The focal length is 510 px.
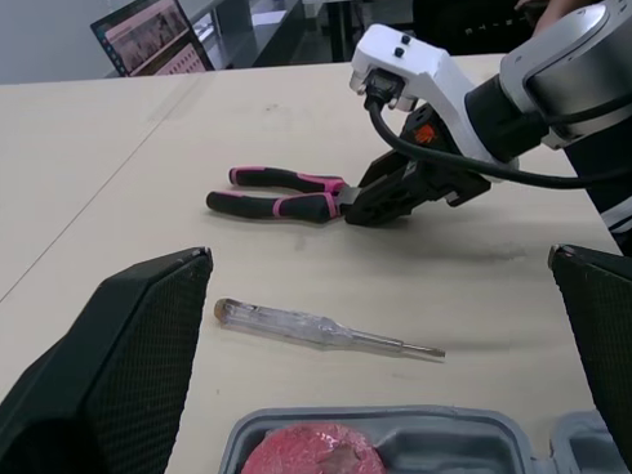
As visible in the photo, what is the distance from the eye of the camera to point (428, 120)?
28.7 cm

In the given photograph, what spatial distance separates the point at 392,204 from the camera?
325 millimetres

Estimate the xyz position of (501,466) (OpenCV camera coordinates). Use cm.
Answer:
(7.1, 8.9, 19.3)

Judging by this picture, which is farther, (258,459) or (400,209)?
(400,209)

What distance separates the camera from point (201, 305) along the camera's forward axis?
97 mm

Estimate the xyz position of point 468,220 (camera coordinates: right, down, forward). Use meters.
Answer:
(0.100, -0.010, 0.330)

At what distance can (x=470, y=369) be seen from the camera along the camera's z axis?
0.783 feet

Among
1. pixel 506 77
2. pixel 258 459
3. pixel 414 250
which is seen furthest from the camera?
pixel 414 250

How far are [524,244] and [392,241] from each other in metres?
0.081

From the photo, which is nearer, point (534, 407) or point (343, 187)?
point (534, 407)

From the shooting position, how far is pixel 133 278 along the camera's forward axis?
7.8cm

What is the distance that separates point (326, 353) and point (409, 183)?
0.113 m

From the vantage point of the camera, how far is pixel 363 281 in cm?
29.8

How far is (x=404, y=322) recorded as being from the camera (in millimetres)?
269

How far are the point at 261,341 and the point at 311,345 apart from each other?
1.07 inches

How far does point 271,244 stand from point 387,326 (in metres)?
0.107

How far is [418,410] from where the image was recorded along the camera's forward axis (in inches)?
8.30

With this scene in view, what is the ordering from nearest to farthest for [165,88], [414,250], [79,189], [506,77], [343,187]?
[506,77] < [414,250] < [343,187] < [79,189] < [165,88]

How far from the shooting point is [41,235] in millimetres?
389

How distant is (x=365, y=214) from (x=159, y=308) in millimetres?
266

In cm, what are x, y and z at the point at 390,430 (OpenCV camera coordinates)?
(3.0, 8.0, 20.9)

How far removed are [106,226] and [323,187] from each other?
166 millimetres

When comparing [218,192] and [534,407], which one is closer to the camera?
[534,407]
